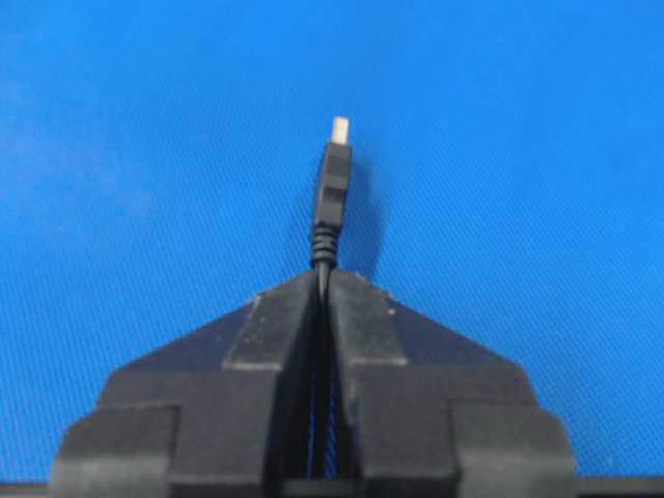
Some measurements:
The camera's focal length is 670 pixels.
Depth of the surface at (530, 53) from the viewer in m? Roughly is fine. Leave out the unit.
0.23
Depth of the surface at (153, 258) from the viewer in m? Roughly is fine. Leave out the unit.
0.18
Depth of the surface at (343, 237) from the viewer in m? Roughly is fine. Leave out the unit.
0.18
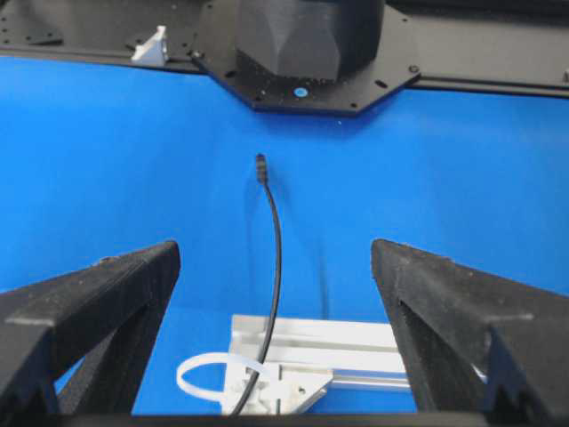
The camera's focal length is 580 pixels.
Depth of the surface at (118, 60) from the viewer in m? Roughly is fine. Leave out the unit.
0.53
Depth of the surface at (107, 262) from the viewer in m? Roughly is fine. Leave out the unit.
0.13
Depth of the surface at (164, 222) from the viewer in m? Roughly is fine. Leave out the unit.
0.41
